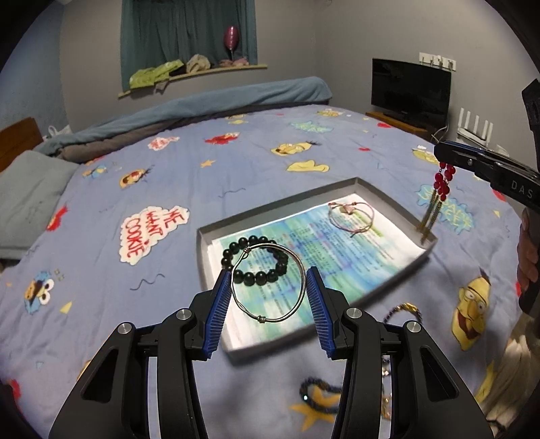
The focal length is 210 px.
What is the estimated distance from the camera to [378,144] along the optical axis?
0.58 metres

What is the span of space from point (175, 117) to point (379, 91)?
5.048 feet

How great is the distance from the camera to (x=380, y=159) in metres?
0.49

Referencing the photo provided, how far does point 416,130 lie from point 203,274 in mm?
1488

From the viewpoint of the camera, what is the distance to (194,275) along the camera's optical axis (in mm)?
264

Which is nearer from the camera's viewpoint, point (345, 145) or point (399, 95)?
point (345, 145)

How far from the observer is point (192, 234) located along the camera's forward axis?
326 mm

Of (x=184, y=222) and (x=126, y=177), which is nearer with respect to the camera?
(x=184, y=222)

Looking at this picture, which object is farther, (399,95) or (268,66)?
(268,66)

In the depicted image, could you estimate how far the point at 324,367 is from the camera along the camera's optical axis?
162mm

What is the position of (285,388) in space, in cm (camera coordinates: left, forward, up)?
(-1.4, 15.0, -15.5)

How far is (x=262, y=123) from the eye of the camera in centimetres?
81.6

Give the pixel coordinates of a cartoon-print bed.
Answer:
(236, 176)

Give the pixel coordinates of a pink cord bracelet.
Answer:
(352,217)

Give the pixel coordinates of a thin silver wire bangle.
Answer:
(268, 283)

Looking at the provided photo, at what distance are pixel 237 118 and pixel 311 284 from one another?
1019mm

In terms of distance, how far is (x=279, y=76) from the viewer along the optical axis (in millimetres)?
1964

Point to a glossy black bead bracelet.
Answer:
[255, 259]

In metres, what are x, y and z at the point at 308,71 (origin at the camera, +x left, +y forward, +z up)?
(-0.474, 2.014, 1.860)

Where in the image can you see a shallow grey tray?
(393,199)

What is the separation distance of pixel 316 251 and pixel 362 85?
199.6 cm

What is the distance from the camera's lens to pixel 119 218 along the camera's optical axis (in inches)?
14.65
